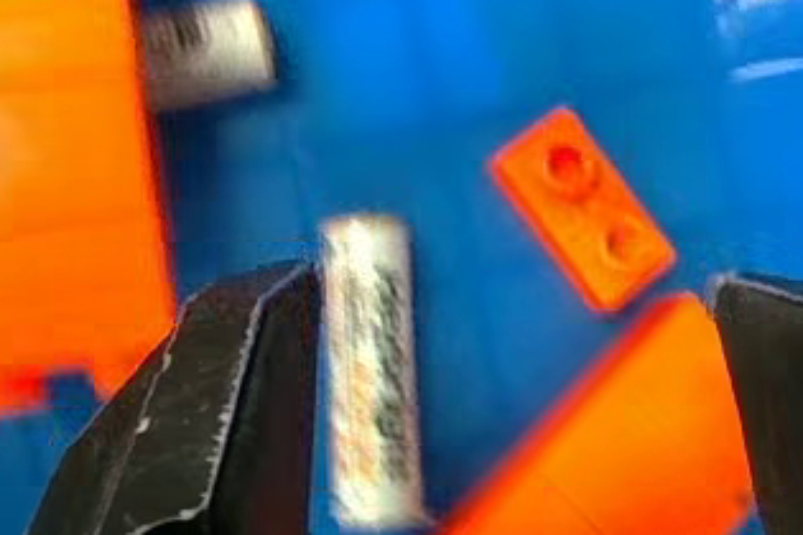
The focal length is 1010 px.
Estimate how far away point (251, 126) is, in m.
0.16
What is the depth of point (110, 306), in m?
0.12
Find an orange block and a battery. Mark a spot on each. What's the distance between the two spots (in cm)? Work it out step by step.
Orange block: pixel (610, 462), depth: about 14.4 cm
Battery: pixel (373, 368), depth: about 14.4 cm
Difference in the image plane: about 3.7 cm
Depth difference = 14.4 - 14.4 = 0.0 cm
Distance = sqrt(difference in the image plane^2 + depth difference^2) = sqrt(3.7^2 + 0.0^2) = 3.7 cm
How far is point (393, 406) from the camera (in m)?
0.14
